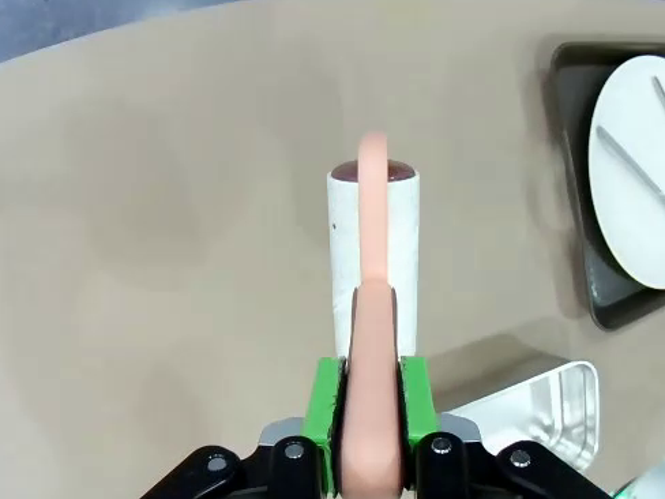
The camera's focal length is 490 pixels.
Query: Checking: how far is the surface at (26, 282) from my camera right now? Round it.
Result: 13 in.
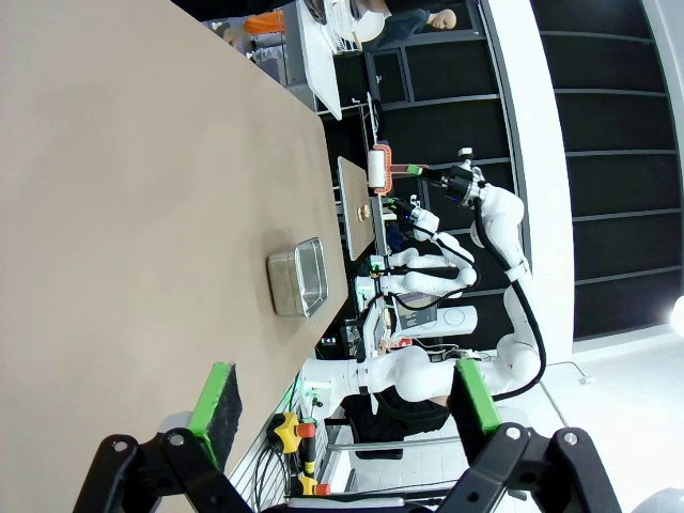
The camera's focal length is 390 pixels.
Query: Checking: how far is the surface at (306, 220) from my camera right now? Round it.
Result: 35 in.
